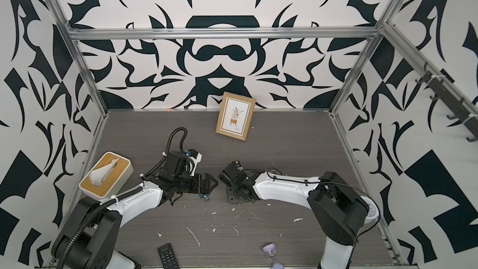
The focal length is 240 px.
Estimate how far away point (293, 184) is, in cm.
57.0
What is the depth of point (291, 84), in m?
1.177
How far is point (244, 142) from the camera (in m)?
1.119
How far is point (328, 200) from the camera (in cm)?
49.4
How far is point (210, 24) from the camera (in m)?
0.950
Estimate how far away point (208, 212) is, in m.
0.908
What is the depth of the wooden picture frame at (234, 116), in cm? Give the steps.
Physical span ≈ 19.4 cm
Endpoints: (229, 137), (240, 95)
Span in pixels = √((240 − 229)² + (137 − 95)²) = 43 px
Depth = focal length × physical span ÷ span in pixels = 240 × 19.4 ÷ 43 = 108.3 cm
